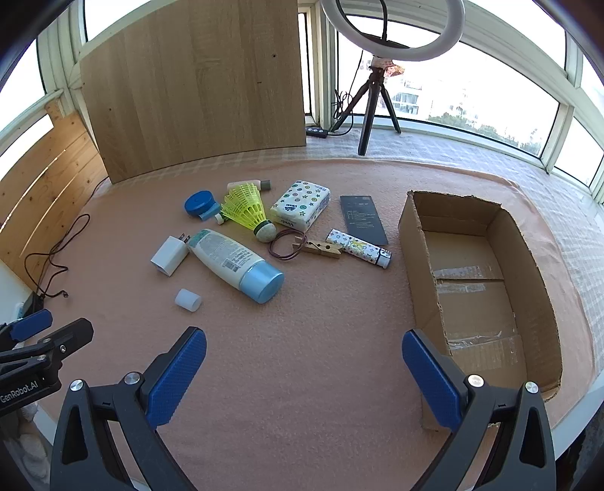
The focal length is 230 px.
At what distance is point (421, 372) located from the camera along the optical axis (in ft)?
0.263

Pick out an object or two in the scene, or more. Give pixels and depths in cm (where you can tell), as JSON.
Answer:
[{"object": "open cardboard box", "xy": [529, 264]}, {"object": "yellow shuttlecock", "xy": [246, 210], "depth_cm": 28.4}]

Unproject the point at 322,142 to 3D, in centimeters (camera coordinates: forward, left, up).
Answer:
(46.2, -4.3, 26.3)

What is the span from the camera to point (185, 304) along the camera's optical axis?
0.241m

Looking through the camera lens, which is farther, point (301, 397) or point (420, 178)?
point (420, 178)

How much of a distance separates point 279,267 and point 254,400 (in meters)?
0.152

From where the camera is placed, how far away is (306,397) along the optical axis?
18.9 cm

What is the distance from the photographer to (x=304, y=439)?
16.5 cm

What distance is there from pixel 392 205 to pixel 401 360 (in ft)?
0.744

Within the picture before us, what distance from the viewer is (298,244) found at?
0.280 meters

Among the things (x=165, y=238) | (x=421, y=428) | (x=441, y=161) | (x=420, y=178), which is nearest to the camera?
(x=421, y=428)

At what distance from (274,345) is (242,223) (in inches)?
6.47

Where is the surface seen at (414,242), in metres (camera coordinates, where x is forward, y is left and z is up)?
(0.227, -0.118, 0.022)

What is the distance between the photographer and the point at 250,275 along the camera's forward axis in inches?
9.32

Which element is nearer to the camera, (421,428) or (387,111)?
(421,428)

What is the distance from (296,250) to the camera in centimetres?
27.6

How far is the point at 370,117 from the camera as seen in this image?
0.383 metres

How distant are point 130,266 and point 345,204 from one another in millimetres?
344
